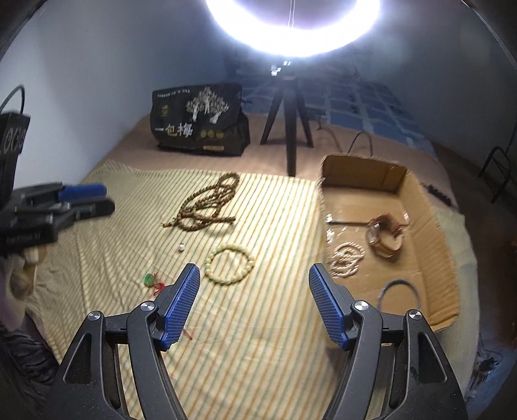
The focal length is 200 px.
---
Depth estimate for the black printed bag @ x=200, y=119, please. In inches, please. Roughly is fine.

approx. 14in

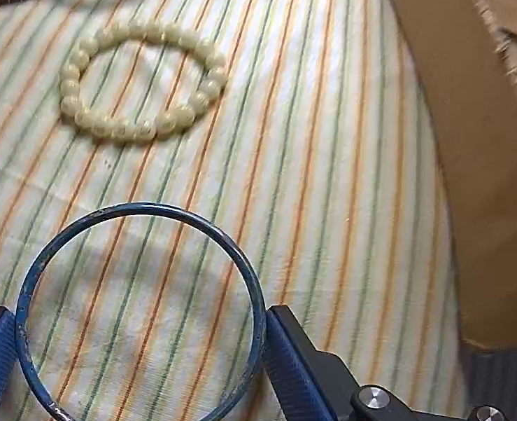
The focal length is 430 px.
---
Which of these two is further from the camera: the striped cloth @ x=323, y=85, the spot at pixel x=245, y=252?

the striped cloth @ x=323, y=85

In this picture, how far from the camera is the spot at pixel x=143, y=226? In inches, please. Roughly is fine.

approx. 5in

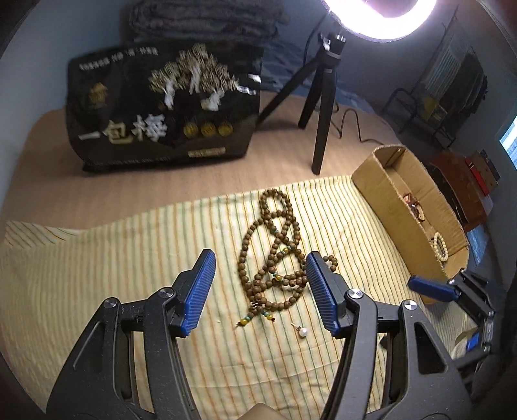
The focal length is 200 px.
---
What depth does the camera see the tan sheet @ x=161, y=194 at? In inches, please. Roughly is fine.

approx. 8in

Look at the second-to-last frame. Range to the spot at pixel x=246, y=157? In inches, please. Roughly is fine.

approx. 6in

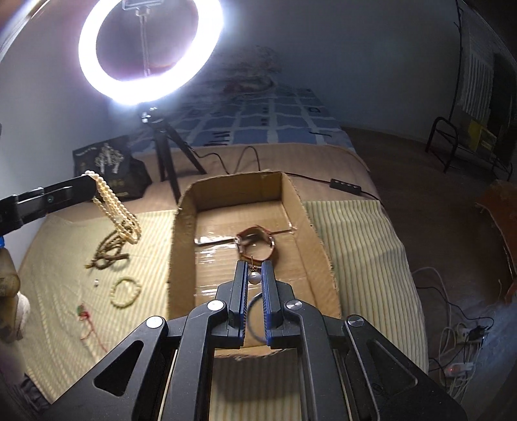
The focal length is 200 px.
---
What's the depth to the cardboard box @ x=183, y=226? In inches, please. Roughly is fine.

approx. 11in

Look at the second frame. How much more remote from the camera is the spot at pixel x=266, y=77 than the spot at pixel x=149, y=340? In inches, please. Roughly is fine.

approx. 2in

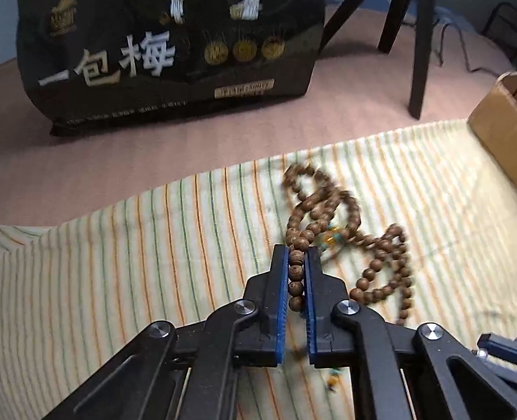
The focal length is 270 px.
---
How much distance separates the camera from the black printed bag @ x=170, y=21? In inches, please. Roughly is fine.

approx. 6in

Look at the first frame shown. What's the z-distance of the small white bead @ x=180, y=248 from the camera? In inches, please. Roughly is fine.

approx. 10in

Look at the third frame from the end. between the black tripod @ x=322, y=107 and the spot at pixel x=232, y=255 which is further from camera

the black tripod @ x=322, y=107

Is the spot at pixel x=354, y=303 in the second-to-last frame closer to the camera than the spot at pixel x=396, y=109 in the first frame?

yes

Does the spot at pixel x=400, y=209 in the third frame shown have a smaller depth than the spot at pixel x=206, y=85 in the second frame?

no

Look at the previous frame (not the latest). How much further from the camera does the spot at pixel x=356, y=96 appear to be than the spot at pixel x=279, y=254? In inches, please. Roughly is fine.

approx. 38in

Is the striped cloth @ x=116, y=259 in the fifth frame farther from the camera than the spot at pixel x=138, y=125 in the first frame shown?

no

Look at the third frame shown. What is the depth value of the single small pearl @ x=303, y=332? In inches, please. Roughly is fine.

approx. 6in

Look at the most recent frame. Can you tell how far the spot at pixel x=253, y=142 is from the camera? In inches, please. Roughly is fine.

approx. 8in

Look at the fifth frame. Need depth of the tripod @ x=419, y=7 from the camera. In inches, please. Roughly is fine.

approx. 6in

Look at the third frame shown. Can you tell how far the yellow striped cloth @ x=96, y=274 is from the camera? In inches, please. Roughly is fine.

approx. 5in

